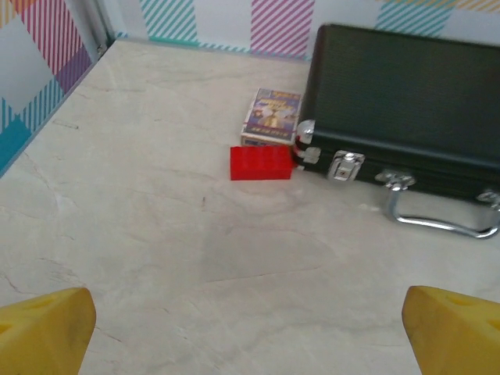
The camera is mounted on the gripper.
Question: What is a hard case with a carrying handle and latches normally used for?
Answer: It is normally used for storing and carrying things safely.

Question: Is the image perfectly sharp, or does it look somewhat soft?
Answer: The image looks somewhat soft and slightly blurry.

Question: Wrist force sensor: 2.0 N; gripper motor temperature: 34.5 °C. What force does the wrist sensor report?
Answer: The wrist sensor reports a force of 2.0 N.

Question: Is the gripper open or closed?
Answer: The gripper is open, with its two fingers wide apart.

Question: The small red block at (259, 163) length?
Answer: About 6.6 cm

